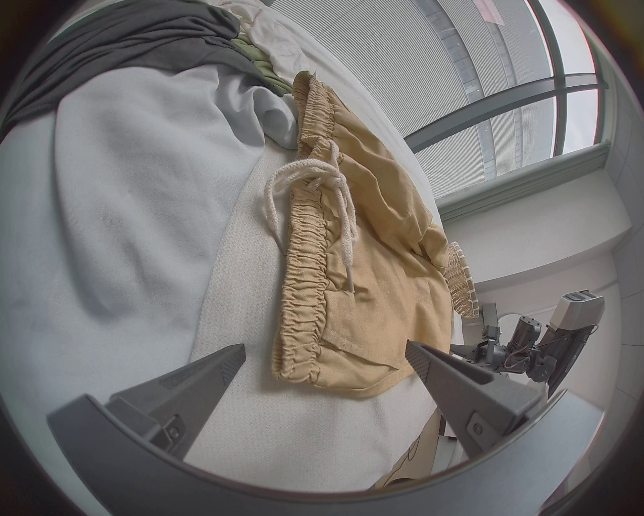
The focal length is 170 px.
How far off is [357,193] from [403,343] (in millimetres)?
196

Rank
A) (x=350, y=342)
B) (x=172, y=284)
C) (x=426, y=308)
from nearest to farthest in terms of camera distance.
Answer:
(x=172, y=284)
(x=350, y=342)
(x=426, y=308)

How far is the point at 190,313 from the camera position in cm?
6.6

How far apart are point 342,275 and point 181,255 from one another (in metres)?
0.101

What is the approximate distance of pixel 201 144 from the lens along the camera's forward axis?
0.251 feet

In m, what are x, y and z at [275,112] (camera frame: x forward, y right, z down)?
(0.109, -0.036, -0.114)

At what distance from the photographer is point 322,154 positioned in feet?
0.410

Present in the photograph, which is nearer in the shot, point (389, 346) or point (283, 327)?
point (283, 327)

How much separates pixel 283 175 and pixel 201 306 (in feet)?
0.313

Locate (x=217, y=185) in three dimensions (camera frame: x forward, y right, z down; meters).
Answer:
(0.086, -0.059, -0.041)

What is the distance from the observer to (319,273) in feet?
0.393

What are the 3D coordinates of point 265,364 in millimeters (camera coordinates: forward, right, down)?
(89, -33, 62)

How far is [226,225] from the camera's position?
0.309ft

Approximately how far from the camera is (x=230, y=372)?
0.229 ft

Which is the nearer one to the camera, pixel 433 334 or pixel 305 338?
pixel 305 338

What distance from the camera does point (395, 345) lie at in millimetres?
187

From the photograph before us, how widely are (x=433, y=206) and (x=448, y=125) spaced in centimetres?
70.8

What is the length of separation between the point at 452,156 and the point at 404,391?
1699mm

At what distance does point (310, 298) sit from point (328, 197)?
84 millimetres

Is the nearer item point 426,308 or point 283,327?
point 283,327

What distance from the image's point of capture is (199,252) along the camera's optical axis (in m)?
0.076

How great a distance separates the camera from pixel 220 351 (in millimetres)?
70

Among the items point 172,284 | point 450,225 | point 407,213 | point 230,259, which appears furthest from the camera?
point 450,225
